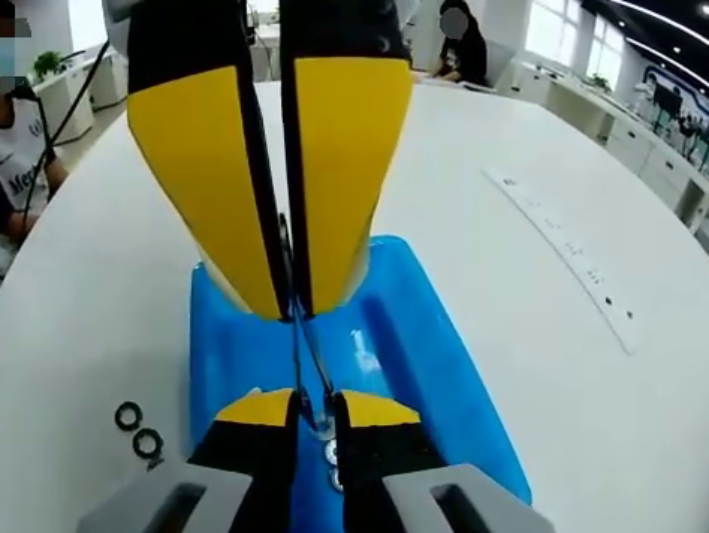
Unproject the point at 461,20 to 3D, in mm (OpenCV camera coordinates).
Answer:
(765, -1600, 1545)

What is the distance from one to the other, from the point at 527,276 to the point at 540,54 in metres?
5.039

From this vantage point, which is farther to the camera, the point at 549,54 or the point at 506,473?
the point at 549,54

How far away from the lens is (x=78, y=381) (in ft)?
0.450

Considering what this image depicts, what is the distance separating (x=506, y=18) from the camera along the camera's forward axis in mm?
2790

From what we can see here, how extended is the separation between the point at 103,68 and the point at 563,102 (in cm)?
492.8

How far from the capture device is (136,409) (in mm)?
138

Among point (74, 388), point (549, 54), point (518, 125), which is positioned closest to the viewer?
point (74, 388)

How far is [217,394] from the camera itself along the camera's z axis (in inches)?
5.49

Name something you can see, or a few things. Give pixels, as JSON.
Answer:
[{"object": "thin metal tweezers", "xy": [301, 318]}]

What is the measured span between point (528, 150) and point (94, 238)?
2.079 feet

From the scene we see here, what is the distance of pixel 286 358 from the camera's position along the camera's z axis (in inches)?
7.01

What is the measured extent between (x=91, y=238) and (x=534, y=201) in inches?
19.43

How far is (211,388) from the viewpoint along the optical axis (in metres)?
0.134

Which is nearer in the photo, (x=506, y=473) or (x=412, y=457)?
(x=412, y=457)

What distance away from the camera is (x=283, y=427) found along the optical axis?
0.260 ft

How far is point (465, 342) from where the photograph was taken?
0.663 feet

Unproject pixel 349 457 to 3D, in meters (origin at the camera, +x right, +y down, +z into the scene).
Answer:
(0.000, 0.048, 0.070)
